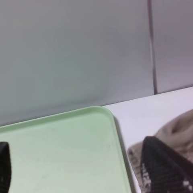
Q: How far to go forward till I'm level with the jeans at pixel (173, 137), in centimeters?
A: approx. 18.3 centimeters
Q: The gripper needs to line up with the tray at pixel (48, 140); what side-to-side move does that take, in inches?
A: 1.2 inches left
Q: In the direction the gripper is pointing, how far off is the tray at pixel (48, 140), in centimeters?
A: approx. 22.4 centimeters
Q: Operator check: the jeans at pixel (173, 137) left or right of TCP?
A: right
